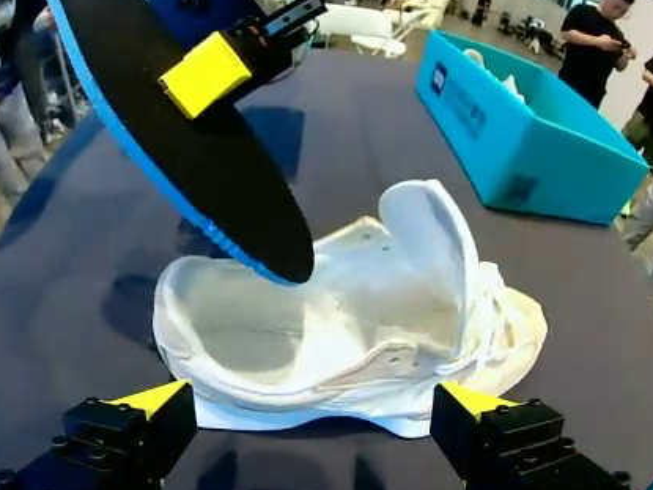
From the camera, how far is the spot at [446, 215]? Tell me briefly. 13 centimeters.
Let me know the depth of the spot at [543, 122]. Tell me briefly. That's 29 centimeters.
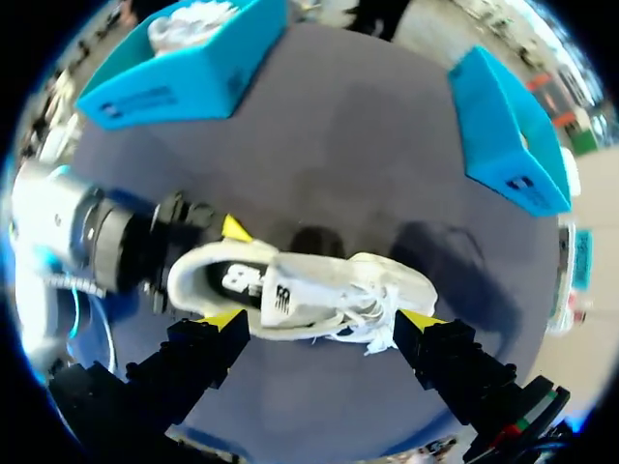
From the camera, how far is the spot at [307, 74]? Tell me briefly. 26 centimeters.
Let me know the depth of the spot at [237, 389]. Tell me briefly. That's 23 centimeters.
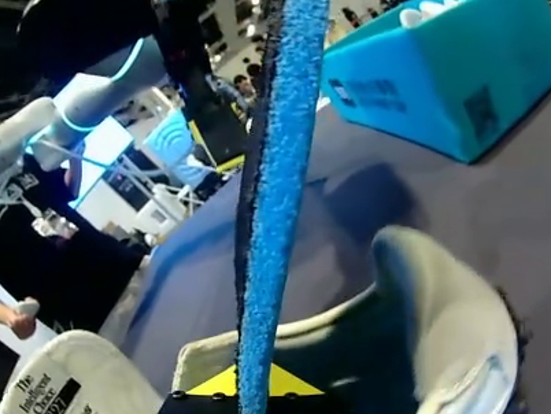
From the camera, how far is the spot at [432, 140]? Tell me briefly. 28 centimeters.
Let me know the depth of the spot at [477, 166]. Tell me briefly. That's 23 centimeters.
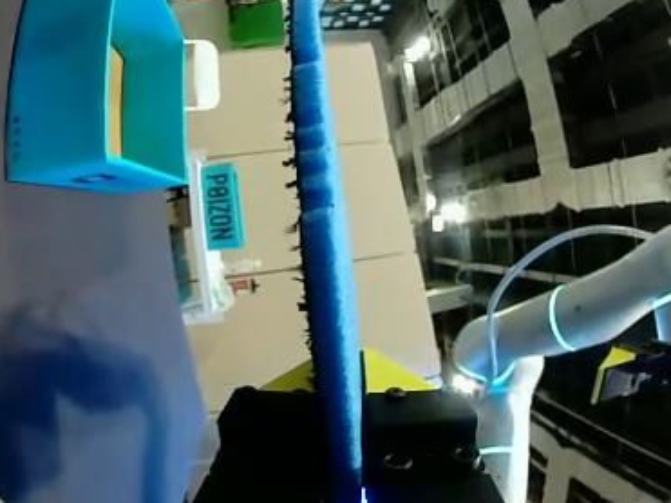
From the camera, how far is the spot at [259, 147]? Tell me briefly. 240 centimeters.
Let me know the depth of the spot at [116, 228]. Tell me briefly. That's 62 centimeters.
